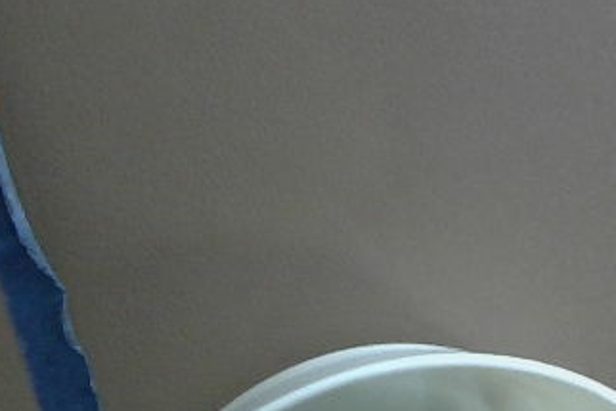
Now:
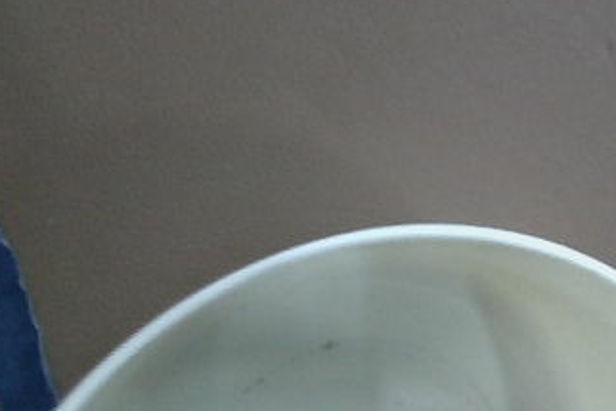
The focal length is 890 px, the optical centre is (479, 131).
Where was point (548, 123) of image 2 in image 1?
[567, 233]
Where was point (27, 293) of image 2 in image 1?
[97, 395]
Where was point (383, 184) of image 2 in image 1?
[417, 291]
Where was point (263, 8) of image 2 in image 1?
[312, 135]
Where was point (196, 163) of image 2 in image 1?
[249, 275]
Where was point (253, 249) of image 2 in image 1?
[299, 352]
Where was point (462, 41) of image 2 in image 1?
[489, 160]
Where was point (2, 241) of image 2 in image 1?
[76, 348]
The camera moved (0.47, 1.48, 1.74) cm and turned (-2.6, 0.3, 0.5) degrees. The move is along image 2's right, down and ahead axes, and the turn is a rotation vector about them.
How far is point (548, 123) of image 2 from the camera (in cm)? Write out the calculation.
Same point in image 1: (567, 233)
Lens distortion: small
With the camera's turn undone = (567, 233) rotated by (2.6, -0.3, -0.5) degrees = (563, 191)
Disparity in y = 191 − 123 = 68 px
Pixels from centre = 191 − 131 = 60 px
Depth = (focal length × move down − pixels from centre × move ahead) ÷ disparity = (890 × 1.48 − 60 × 1.74) ÷ 68 = (1317.2 − 104.4) ÷ 68 = 1212.8 ÷ 68 = 17.8 cm
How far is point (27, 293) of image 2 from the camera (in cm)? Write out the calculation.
Same point in image 1: (97, 395)
Lens distortion: small
With the camera's turn undone = (97, 395) rotated by (2.6, -0.3, -0.5) degrees = (98, 355)
Disparity in x = 98 − 27 = 71 px
Pixels from centre = 98 − 479 = -381 px
Depth = (focal length × move right − pixels from centre × move ahead) ÷ disparity = (890 × 0.47 − (-381) × 1.74) ÷ 71 = (418.3 − (-662.94)) ÷ 71 = 1081.24 ÷ 71 = 15.2 cm
